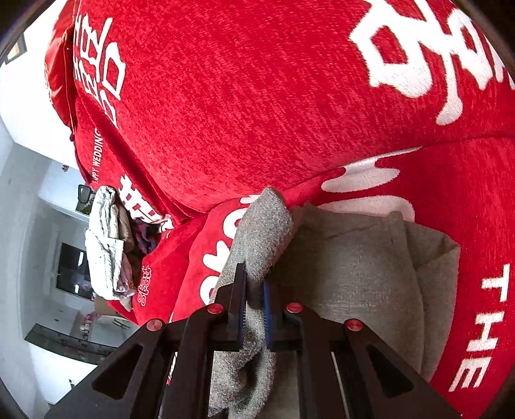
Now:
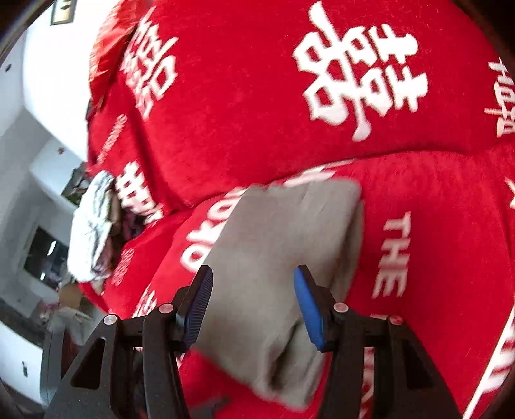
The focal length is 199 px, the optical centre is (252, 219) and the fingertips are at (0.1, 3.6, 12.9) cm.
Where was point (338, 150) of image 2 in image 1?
[409, 137]
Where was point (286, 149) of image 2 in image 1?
[324, 140]
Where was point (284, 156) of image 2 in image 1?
[320, 150]
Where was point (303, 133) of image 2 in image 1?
[355, 113]
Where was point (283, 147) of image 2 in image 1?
[319, 138]
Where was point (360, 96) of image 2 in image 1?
[450, 51]
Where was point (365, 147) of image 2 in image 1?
[447, 133]
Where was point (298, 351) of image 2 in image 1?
out of view
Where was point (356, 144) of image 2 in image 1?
[439, 129]
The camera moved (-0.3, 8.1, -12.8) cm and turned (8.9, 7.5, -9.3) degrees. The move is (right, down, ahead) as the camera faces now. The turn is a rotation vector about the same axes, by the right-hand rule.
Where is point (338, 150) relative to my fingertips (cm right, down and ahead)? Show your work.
Match in image 1: (409, 137)
Lens distortion: significant, but it mostly cancels in the depth
Without the rotation = (409, 137) rotated by (-8.9, -7.5, 9.3) degrees = (373, 197)
Shift in y = 197 - 150 = 47 px
Pixels from centre = 197 - 219 = -22 px
Depth = (focal length * move down - pixels from centre * move ahead) / shift = (199 * 8.1 - (-22) * (-12.8)) / 47 = (1611.9 - 281.6) / 47 = 1330.3 / 47 = 28.3 cm
Right of the camera: about 13.7 cm
Down from the camera: about -11.2 cm
From the fingertips = (right, down, depth) - fingertips = (13.7, -11.2, 28.3) - (0.1, 3.6, 12.9) = (13.6, -14.8, 15.4) cm
Between the fingers? no
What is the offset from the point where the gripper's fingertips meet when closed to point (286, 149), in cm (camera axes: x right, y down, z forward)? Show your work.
Match in image 1: (324, 140)
Lens distortion: significant, but it mostly cancels in the depth
Without the rotation = (324, 140) rotated by (-8.9, -7.5, 9.3) degrees = (302, 186)
Shift in y = 186 - 149 = 37 px
Pixels from centre = 186 - 219 = -33 px
Depth = (focal length * move down - pixels from centre * move ahead) / shift = (199 * 8.1 - (-33) * (-12.8)) / 37 = (1611.9 - 422.4) / 37 = 1189.5 / 37 = 32.1 cm
Right of the camera: about 5.8 cm
Down from the camera: about -12.0 cm
From the fingertips = (right, down, depth) - fingertips = (5.8, -12.0, 32.1) - (0.1, 3.6, 12.9) = (5.7, -15.6, 19.2) cm
Between the fingers? no
